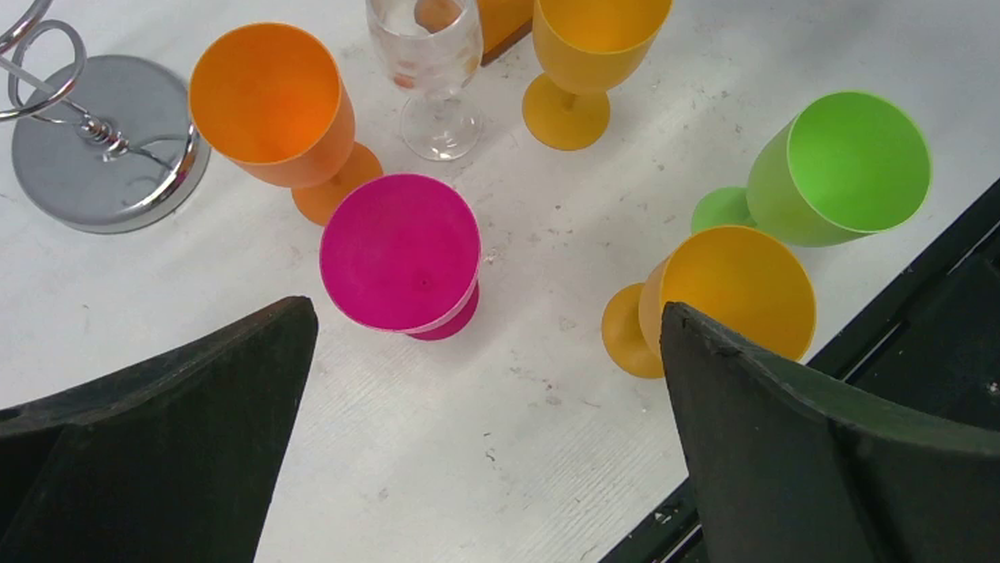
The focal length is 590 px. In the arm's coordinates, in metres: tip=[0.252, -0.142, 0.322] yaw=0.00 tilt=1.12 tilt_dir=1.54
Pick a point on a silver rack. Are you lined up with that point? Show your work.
Silver rack: at (108, 192)
Going straight down, the gripper lands at: (480, 360)
Gap right in the image: about -0.290 m
Gap up in the image: about 0.124 m
Image right, in the arm's axes = (cos(yaw), sin(yaw)) = (cos(0.00), sin(0.00)) = (1.000, 0.000)
Image up, in the arm's axes = (-sin(yaw), cos(yaw)) = (0.000, 1.000)
Move = gap right * image right + gap up * image up = -0.290 * (1.000, 0.000) + 0.124 * (0.000, 1.000) = (-0.290, 0.124) m
Target = tip + move = (0.252, -0.142) + (-0.290, 0.124) = (-0.038, -0.018) m
Length of the move = sqrt((-0.290)^2 + 0.124^2) = 0.315 m
Lined up (within 0.02 m)? 0.315 >= 0.02, so no
